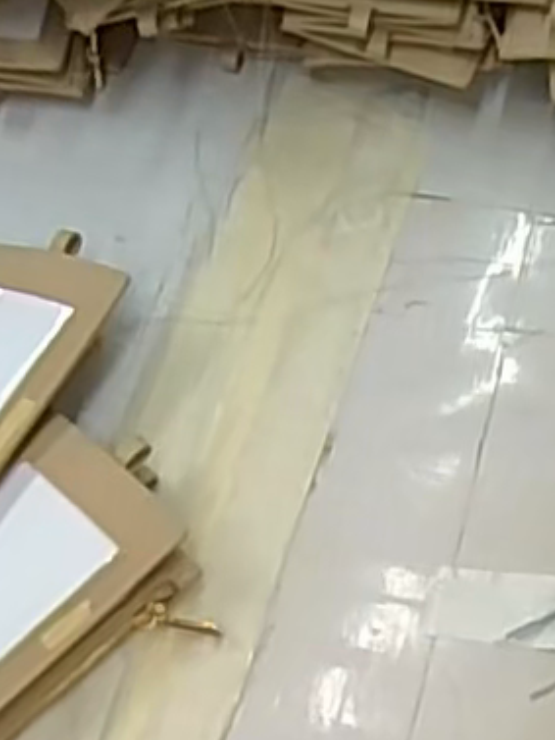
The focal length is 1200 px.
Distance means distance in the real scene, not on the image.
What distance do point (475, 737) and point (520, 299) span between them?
0.155 meters

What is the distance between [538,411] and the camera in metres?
0.405

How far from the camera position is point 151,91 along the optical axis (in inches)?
19.55

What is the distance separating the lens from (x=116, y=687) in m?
0.369

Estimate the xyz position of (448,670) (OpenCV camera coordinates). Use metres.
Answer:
(0.053, 0.093, 0.365)

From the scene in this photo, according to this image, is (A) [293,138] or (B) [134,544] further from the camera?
(A) [293,138]

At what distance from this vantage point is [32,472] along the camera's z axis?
0.385 m

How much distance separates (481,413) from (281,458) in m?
0.070

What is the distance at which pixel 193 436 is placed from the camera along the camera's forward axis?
41.2 cm

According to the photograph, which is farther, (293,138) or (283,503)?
(293,138)

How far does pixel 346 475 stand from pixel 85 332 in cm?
9.9

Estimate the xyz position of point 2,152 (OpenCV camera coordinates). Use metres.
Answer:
(-0.108, -0.086, 0.487)

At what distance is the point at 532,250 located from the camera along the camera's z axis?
17.13 inches

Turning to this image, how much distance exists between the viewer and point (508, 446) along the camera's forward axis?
400 millimetres

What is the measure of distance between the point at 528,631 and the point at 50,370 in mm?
175

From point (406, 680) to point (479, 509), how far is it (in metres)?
0.062

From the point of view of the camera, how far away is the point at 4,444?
0.386 m

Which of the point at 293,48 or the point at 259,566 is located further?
the point at 293,48

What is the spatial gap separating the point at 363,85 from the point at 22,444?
0.207 metres

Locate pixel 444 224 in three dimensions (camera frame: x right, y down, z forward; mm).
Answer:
(63, -54, 448)

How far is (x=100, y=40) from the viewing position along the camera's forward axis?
0.493 m
